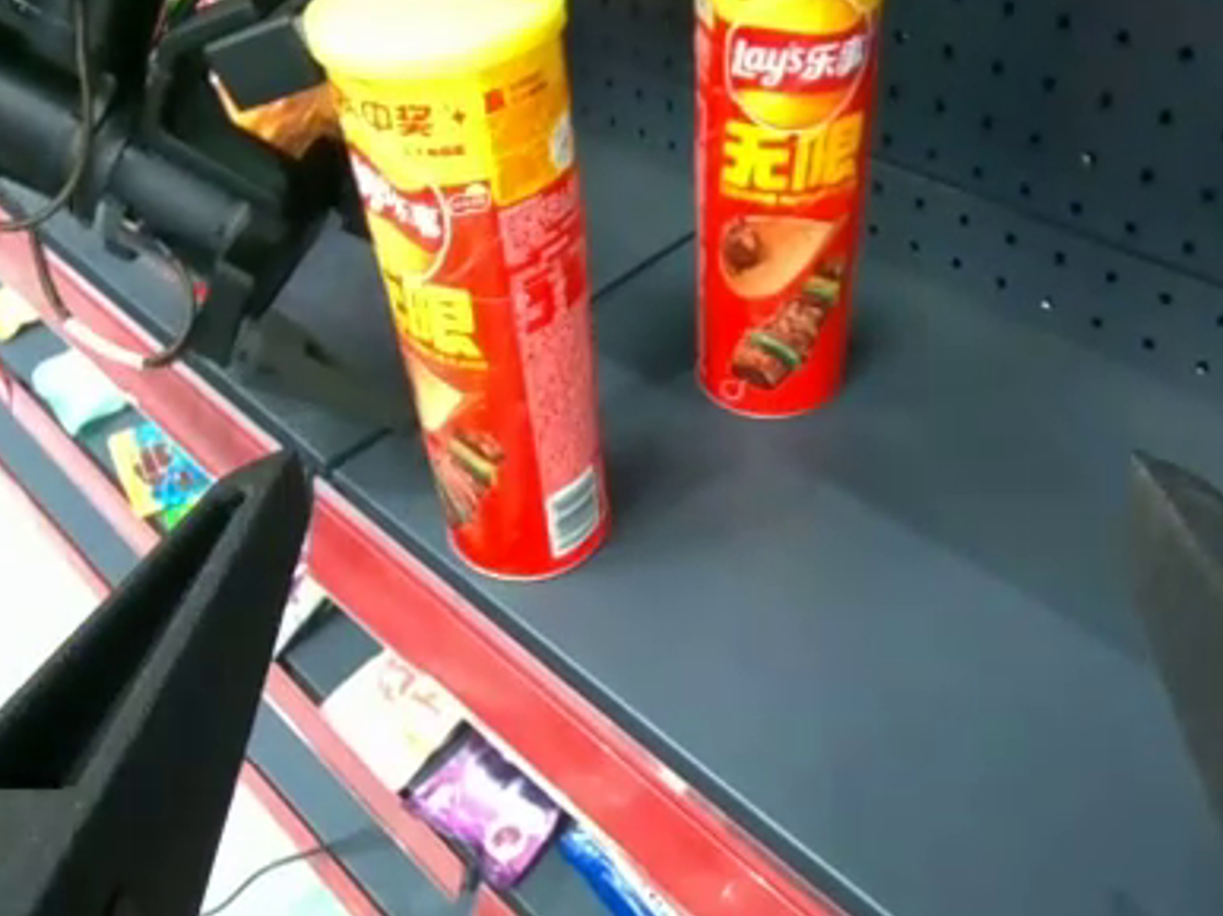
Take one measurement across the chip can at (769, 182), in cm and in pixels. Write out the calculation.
Actual span ≈ 6.1 cm
Endpoints: (697, 180), (861, 186)
Span in the image = √((861 − 697)² + (186 − 180)²) = 164 px
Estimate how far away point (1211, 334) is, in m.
0.44
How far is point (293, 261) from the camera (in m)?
0.41
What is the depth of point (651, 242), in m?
0.57
